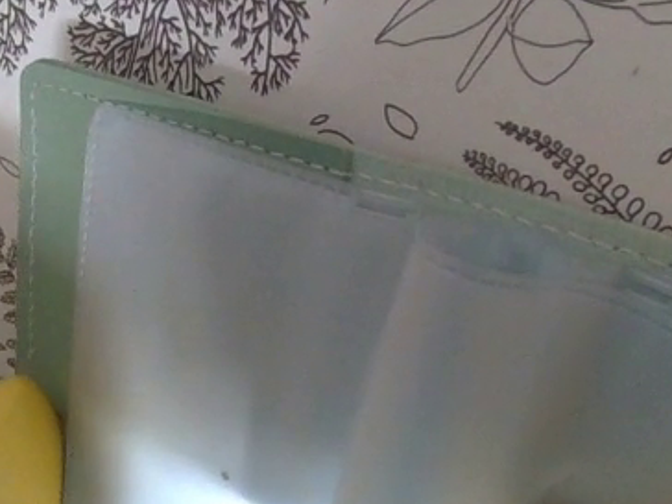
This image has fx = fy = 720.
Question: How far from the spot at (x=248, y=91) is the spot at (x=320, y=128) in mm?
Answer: 13 mm

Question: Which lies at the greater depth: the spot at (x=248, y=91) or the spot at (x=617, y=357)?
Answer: the spot at (x=248, y=91)

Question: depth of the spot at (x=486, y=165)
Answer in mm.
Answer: 89 mm

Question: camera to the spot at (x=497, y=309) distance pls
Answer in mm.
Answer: 87 mm

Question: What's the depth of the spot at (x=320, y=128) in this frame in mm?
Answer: 100 mm

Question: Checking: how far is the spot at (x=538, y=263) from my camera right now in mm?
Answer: 84 mm

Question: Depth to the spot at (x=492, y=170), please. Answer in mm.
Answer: 89 mm

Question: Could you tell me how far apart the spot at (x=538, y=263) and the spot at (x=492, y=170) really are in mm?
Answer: 13 mm

